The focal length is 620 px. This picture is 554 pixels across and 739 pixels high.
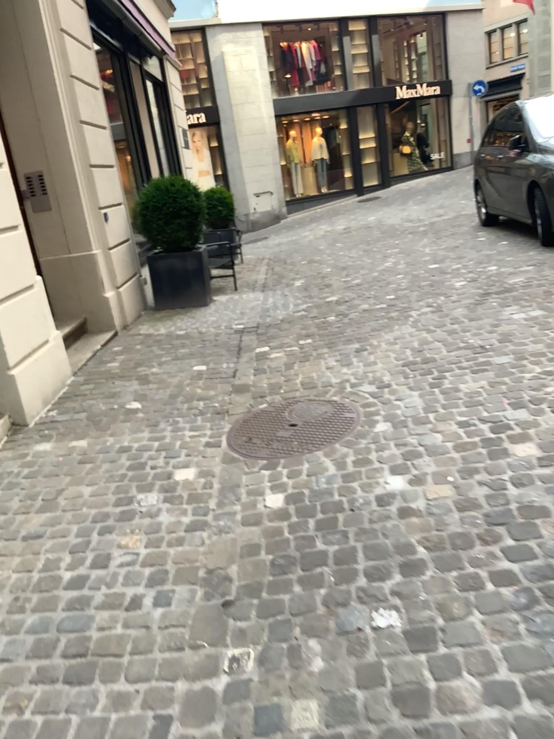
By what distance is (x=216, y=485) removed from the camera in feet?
9.09

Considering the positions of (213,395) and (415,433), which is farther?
(213,395)

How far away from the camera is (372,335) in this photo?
438cm

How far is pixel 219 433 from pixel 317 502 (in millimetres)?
961

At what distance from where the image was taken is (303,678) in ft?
5.52

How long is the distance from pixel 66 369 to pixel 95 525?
1962 mm

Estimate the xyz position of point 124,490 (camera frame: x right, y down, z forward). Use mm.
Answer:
(-681, 581, 2789)

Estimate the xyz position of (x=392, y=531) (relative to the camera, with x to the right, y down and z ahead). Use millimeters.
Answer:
(414, 601, 2201)

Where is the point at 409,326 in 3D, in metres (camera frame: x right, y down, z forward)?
(0.94, -0.25, 4.37)

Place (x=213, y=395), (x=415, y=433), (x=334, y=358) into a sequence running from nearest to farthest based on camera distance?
(x=415, y=433), (x=213, y=395), (x=334, y=358)

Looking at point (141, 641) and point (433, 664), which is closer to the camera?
point (433, 664)

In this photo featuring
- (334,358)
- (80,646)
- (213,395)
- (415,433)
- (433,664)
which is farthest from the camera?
(334,358)

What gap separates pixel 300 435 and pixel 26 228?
220 cm

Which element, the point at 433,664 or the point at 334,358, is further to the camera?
the point at 334,358

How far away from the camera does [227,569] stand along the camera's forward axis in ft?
7.19

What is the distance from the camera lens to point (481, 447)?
260cm

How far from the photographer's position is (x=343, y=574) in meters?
2.05

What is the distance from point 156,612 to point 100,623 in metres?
0.18

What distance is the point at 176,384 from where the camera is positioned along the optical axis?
4113mm

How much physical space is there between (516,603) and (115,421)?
2.46m

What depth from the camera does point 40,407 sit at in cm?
373

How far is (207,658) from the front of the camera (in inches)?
71.6

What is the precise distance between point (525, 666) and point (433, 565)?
454 mm
